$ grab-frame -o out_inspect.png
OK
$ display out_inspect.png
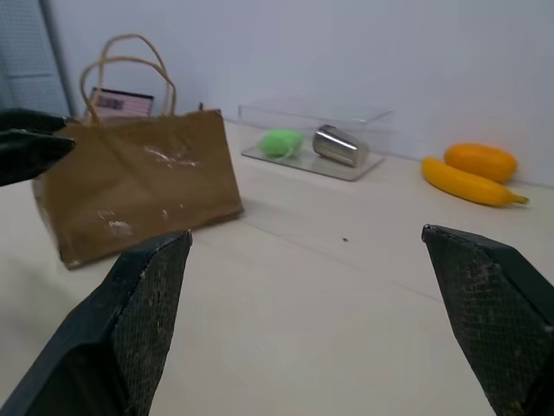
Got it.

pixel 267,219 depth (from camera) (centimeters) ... 44.6
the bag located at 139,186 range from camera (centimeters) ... 36.8
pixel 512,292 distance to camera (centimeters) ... 6.5
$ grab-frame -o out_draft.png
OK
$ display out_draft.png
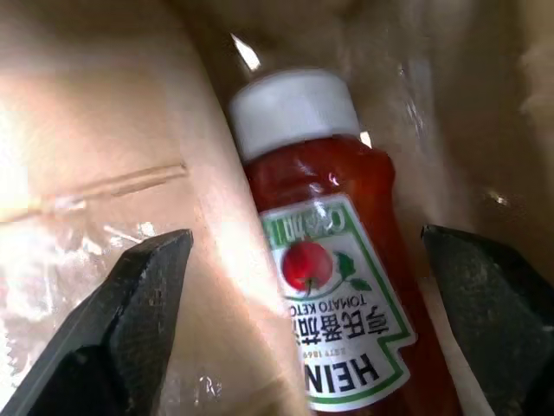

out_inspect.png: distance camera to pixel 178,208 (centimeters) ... 39.1
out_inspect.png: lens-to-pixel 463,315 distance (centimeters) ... 8.1
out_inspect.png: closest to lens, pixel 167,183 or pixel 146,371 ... pixel 146,371
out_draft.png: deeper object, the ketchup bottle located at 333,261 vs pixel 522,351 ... ketchup bottle located at 333,261
